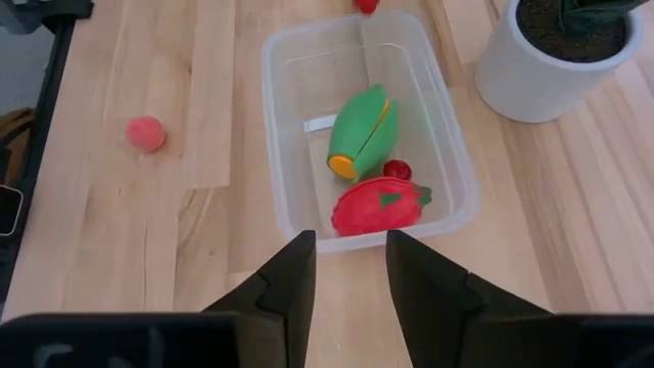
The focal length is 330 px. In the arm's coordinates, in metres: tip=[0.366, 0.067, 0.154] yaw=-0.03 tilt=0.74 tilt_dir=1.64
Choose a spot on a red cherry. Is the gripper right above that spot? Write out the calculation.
Red cherry: pixel (395, 168)
Going straight down, the gripper lands at: (358, 286)
Error right in the picture ≈ 0.033 m
Error up in the picture ≈ 0.090 m
Picture right, in the arm's axes = (cos(yaw), sin(yaw)) = (cos(-0.03), sin(-0.03)) = (1.000, -0.030)
Picture up, in the arm's axes = (-sin(yaw), cos(yaw)) = (0.030, 1.000)
Move = error right × picture right + error up × picture up = 0.033 × (1.000, -0.030) + 0.090 × (0.030, 1.000) = (0.036, 0.089) m
New position = tip + move = (0.366, 0.067) + (0.036, 0.089) = (0.402, 0.156) m
Length of the move = √(0.036² + 0.089²) = 0.096 m
Lined up (within 0.02 m)? 0.096 ≥ 0.02, so no
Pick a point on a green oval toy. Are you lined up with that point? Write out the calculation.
Green oval toy: pixel (364, 131)
Going straight down, the gripper lands at: (358, 286)
Error right in the picture ≈ 0.009 m
Error up in the picture ≈ 0.111 m
Picture right, in the arm's axes = (cos(yaw), sin(yaw)) = (cos(-0.03), sin(-0.03)) = (1.000, -0.030)
Picture up, in the arm's axes = (-sin(yaw), cos(yaw)) = (0.030, 1.000)
Move = error right × picture right + error up × picture up = 0.009 × (1.000, -0.030) + 0.111 × (0.030, 1.000) = (0.012, 0.111) m
New position = tip + move = (0.366, 0.067) + (0.012, 0.111) = (0.378, 0.178) m
Length of the move = √(0.012² + 0.111²) = 0.112 m
Lined up (within 0.02 m)? 0.112 ≥ 0.02, so no
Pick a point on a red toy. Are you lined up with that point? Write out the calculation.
Red toy: pixel (380, 205)
Going straight down, the gripper lands at: (358, 286)
Error right in the picture ≈ 0.017 m
Error up in the picture ≈ 0.051 m
Picture right, in the arm's axes = (cos(yaw), sin(yaw)) = (cos(-0.03), sin(-0.03)) = (1.000, -0.030)
Picture up, in the arm's axes = (-sin(yaw), cos(yaw)) = (0.030, 1.000)
Move = error right × picture right + error up × picture up = 0.017 × (1.000, -0.030) + 0.051 × (0.030, 1.000) = (0.019, 0.050) m
New position = tip + move = (0.366, 0.067) + (0.019, 0.050) = (0.385, 0.117) m
Length of the move = √(0.019² + 0.050²) = 0.053 m
Lined up (within 0.02 m)? 0.053 ≥ 0.02, so no
